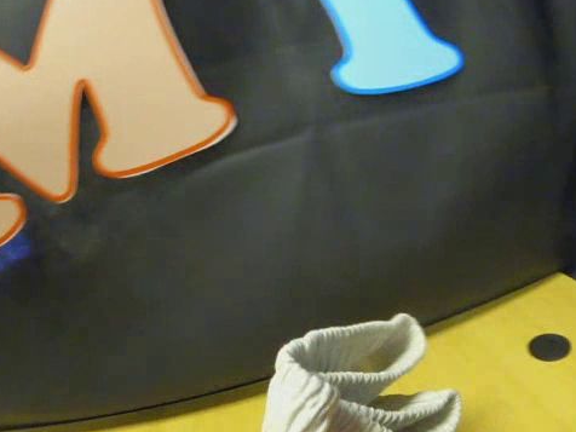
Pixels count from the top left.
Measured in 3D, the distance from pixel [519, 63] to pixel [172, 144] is 16.8 in.
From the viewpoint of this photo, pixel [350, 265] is 16.0 in away.
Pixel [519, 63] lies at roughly 15.5 in from the camera.
